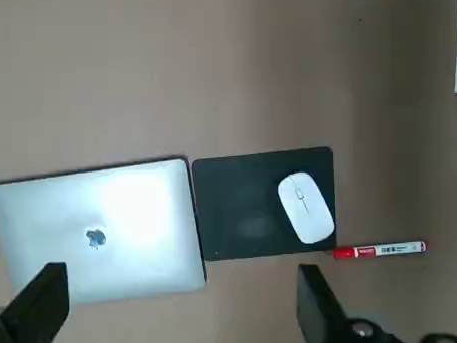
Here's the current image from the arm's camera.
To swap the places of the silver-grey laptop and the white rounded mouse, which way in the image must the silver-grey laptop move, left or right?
right

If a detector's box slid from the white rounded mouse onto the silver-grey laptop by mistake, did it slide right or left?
left

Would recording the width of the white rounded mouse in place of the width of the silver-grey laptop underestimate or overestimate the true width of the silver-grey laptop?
underestimate

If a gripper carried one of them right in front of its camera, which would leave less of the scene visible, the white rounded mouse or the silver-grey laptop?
the silver-grey laptop

